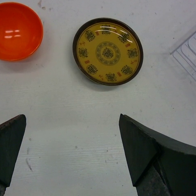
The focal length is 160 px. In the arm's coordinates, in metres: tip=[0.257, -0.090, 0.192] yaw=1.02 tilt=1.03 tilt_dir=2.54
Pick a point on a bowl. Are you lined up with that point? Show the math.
Bowl: pixel (10, 30)
Where the gripper would land if lowered vertically: (65, 127)
Error right in the image: about -0.112 m
Error up in the image: about 0.185 m
Image right, in the arm's axes = (cos(yaw), sin(yaw)) = (cos(1.02), sin(1.02)) = (0.523, 0.852)
Image up, in the arm's axes = (-sin(yaw), cos(yaw)) = (-0.852, 0.523)
Move = error right * image right + error up * image up = -0.112 * (0.523, 0.852) + 0.185 * (-0.852, 0.523) = (-0.216, 0.001) m
New position = tip + move = (0.257, -0.090) + (-0.216, 0.001) = (0.041, -0.089) m
Distance to move = sqrt((-0.216)^2 + 0.001^2) = 0.216 m
Lined up (within 0.02 m)? 0.216 >= 0.02, so no
